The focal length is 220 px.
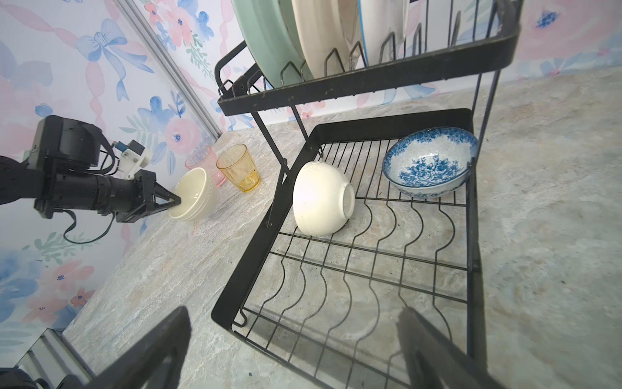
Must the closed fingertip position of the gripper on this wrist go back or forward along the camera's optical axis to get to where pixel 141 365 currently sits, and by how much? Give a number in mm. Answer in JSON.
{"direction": "back", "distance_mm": 30}

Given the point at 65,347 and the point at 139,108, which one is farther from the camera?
the point at 139,108

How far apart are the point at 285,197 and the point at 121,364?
345mm

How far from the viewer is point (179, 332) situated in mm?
84

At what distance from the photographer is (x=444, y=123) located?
376 millimetres

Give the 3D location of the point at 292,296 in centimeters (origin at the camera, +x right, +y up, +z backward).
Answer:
(-0.3, -14.8, -33.7)

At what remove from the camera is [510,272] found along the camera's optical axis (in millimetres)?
254

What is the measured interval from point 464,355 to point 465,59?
15.1 cm

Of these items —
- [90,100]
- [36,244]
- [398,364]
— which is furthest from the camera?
[90,100]

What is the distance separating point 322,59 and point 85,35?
752 millimetres

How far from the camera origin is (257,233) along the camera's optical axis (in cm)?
35.1

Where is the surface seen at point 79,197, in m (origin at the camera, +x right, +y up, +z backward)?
(-0.330, -0.003, -0.336)

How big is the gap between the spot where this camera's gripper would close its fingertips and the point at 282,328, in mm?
255

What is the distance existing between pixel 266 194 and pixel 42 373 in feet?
1.843

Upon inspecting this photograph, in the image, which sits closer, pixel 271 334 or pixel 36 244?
pixel 271 334

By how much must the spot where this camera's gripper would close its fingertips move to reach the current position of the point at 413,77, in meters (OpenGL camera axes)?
(0.085, 0.127, -0.058)

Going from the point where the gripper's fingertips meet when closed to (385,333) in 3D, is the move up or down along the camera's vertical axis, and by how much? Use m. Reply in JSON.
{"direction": "down", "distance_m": 0.107}

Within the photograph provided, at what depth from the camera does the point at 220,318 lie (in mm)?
297

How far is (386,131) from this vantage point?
1.405 ft

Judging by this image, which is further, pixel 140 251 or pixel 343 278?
pixel 140 251

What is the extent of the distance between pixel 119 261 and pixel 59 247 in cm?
14.0

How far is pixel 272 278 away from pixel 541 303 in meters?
0.331

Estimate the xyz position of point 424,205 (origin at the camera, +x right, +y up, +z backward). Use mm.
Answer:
(209, -16, -347)

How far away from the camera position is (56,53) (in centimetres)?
52.7

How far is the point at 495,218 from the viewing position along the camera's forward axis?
296 millimetres

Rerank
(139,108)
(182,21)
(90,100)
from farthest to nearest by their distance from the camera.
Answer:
(139,108) → (182,21) → (90,100)

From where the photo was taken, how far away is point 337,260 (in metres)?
0.345
